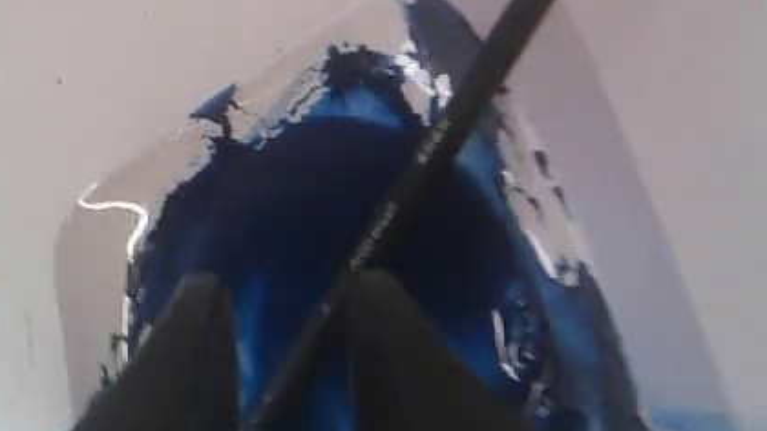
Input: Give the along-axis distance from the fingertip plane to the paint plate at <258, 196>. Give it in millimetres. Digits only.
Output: 205
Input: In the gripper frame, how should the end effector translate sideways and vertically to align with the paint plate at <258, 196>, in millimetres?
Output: 4 left; 79 down
